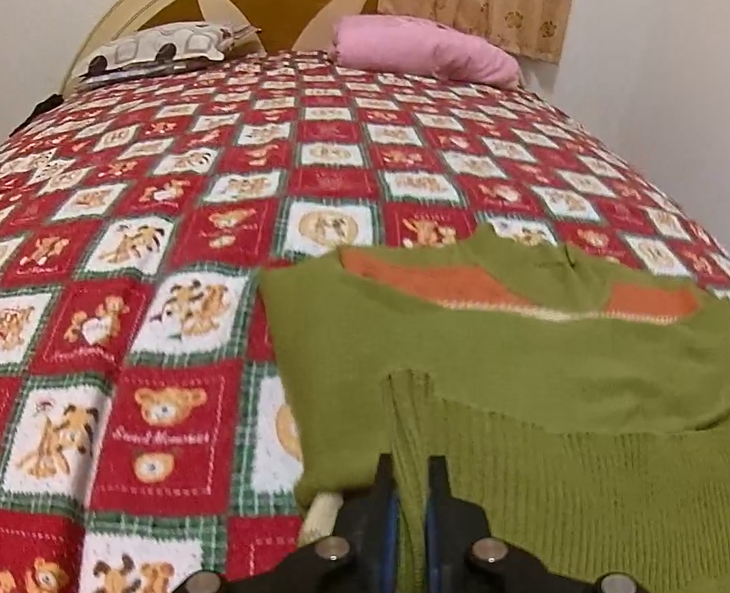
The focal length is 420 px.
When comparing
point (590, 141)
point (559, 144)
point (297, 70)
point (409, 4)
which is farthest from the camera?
point (409, 4)

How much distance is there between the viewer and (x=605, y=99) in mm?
1613

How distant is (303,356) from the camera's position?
21.3 centimetres

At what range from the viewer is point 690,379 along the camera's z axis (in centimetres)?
22.8

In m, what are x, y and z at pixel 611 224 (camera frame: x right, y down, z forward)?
(0.296, -0.099, 0.444)

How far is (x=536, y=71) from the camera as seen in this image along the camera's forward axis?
1.555 meters

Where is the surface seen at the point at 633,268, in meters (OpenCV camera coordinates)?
(0.283, -0.040, 0.379)

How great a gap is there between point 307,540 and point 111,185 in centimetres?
45.8

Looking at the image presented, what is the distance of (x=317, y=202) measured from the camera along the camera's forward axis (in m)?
0.382

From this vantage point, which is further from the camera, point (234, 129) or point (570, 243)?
point (234, 129)

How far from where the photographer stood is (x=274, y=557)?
0.147 meters

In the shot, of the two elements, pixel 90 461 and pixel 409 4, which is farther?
pixel 409 4

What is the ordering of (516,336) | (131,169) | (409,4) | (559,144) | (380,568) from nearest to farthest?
(380,568) < (516,336) < (131,169) < (559,144) < (409,4)

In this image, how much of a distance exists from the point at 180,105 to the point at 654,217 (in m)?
0.854

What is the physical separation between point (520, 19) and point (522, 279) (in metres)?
1.587

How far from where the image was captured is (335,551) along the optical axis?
2.60 inches

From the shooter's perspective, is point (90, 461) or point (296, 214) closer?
point (90, 461)

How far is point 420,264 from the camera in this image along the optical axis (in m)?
0.312

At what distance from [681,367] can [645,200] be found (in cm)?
43.5

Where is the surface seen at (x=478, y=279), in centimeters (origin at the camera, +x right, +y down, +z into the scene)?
(8.6, -1.4, 31.0)

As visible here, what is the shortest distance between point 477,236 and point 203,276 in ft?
0.726

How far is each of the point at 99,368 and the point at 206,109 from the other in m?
0.617

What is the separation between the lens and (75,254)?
12.28 inches
